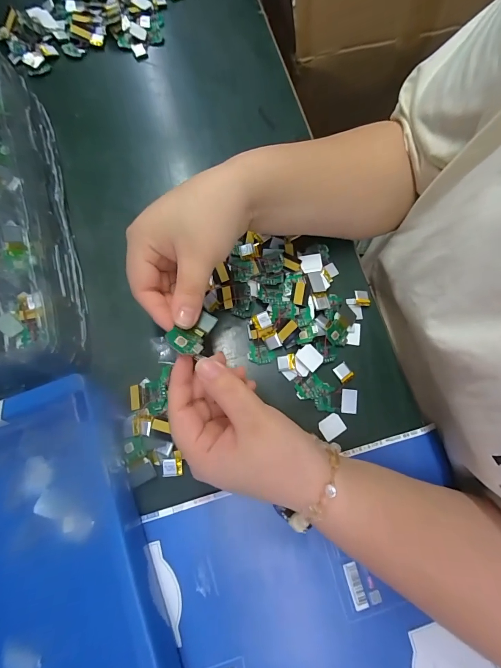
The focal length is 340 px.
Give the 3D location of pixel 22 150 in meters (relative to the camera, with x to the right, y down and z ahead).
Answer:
(-0.209, -0.168, 0.311)

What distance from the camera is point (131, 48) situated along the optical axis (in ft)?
1.340

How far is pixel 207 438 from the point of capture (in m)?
0.221

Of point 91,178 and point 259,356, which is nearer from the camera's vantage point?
point 259,356

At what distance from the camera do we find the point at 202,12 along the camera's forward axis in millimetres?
434

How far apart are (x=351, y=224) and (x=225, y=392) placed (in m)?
0.211

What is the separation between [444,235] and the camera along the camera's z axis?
239mm

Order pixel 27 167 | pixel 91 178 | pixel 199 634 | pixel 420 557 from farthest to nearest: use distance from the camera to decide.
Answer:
pixel 91 178
pixel 27 167
pixel 199 634
pixel 420 557

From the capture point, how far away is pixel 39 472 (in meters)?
0.274

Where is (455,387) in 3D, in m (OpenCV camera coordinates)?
(0.144, 0.038, 0.238)

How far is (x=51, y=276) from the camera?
11.27 inches

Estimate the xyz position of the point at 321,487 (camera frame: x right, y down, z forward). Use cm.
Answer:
(4.6, 9.9, 21.8)

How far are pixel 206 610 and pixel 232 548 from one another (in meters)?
0.045

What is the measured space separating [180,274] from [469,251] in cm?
18.9

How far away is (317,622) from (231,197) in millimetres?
337

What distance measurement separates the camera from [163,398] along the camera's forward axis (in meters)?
0.296

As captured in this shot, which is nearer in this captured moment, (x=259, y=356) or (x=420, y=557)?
(x=420, y=557)

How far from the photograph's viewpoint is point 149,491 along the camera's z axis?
0.927 feet

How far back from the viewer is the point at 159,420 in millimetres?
291

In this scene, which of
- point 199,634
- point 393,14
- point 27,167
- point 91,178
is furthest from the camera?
point 393,14

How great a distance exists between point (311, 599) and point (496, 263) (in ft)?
0.945

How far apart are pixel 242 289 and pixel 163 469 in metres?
0.174
